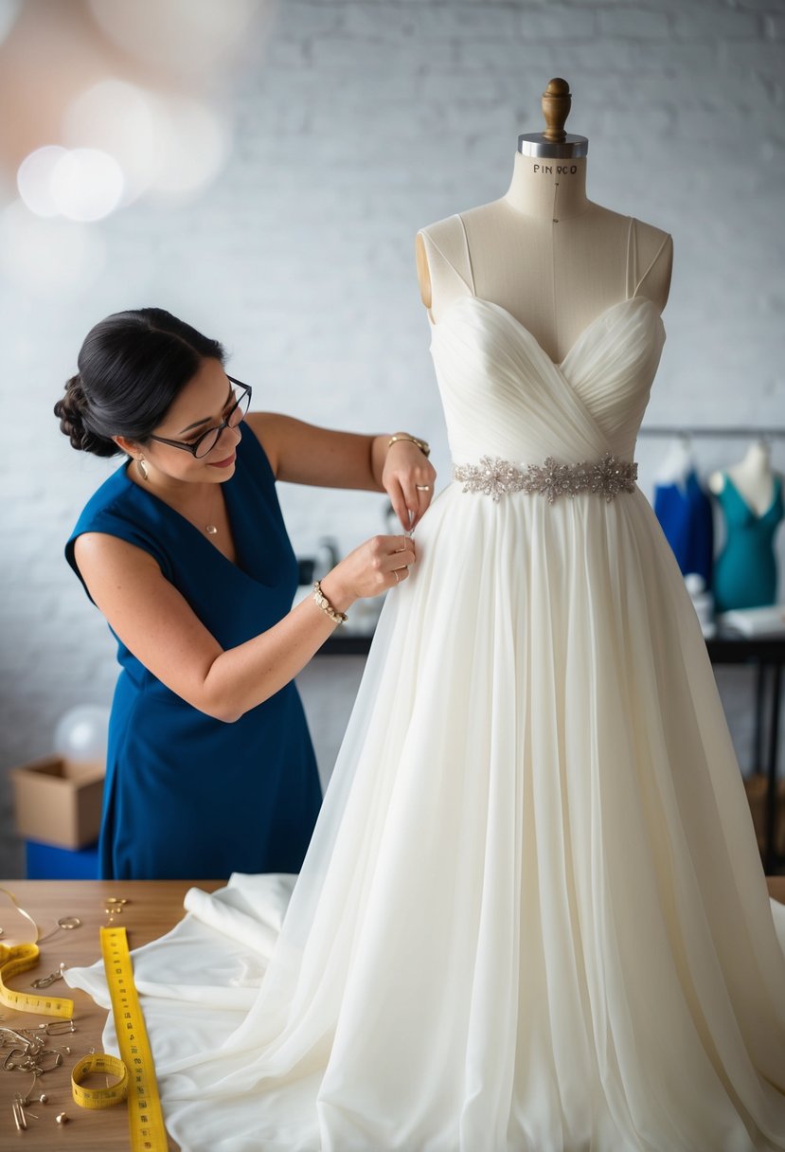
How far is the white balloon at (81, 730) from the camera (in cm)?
366.0
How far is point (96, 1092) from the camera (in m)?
1.364
